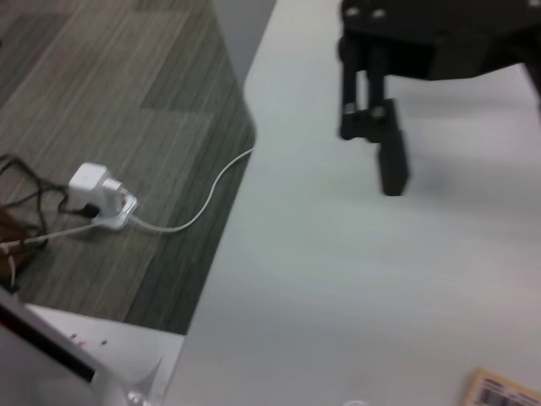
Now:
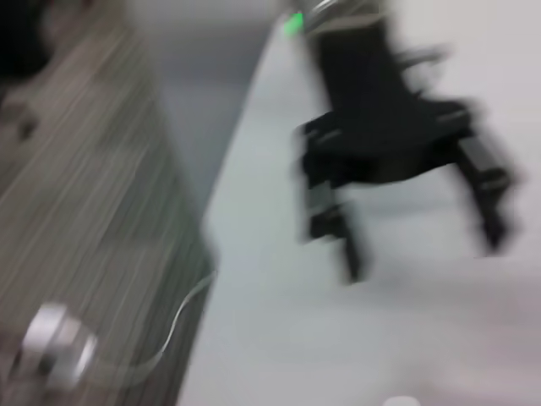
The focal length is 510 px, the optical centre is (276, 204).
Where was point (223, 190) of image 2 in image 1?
[264, 60]
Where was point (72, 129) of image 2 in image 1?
out of view
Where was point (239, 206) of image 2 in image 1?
[280, 79]
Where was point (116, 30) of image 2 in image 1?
out of view
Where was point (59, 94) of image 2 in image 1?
out of view
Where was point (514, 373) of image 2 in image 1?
out of view
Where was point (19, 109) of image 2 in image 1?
out of view
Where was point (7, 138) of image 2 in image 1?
out of view
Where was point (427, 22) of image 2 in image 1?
out of view
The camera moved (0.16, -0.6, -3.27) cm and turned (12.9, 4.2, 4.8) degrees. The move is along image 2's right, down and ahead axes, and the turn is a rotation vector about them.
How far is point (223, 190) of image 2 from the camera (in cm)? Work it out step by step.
Match in image 1: (264, 60)
Lens distortion: small
Corrected for the turn = (264, 60) rotated by (-12.9, -4.2, -4.8) degrees = (221, 181)
Disparity in y = 181 - 190 = -9 px, too small to triangulate
Estimated depth ~ 43.7 cm
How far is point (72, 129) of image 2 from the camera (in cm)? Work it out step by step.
Match in image 1: out of view, so can't triangulate
Estimated depth ~ 217.8 cm
